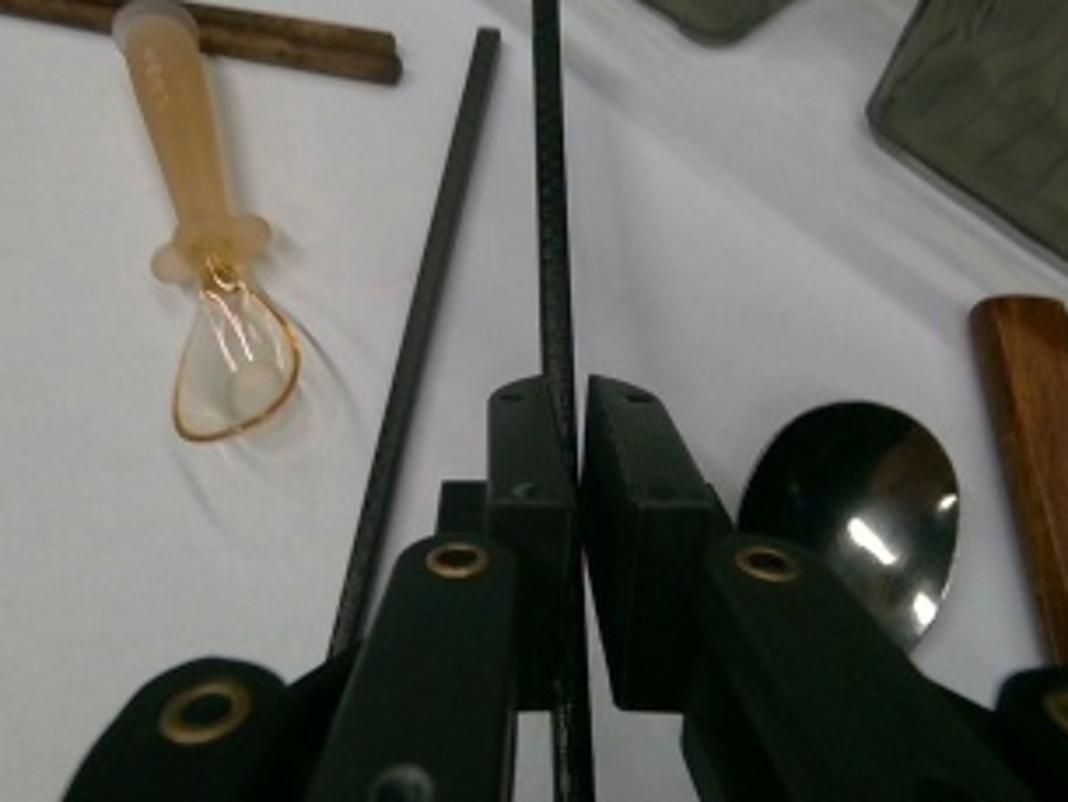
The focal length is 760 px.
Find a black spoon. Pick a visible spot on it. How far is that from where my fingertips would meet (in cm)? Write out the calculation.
Where the fingertips would meet: at (549, 440), depth ~ 11.2 cm
Black spoon: at (856, 502), depth ~ 12.4 cm
Ahead = object depth - fingertip depth = 12.4 - 11.2 = 1.2 cm
Right of the fingertips ~ 5.1 cm
Down from the fingertips ~ 1.1 cm
Total distance = sqrt(ahead**2 + right**2 + down**2) = sqrt(1.2**2 + 5.1**2 + 1.1**2) = 5.4 cm
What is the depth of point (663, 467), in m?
0.080
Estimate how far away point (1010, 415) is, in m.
0.138
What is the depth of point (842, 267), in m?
0.161
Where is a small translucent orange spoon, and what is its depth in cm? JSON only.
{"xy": [187, 152], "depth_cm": 17.4}
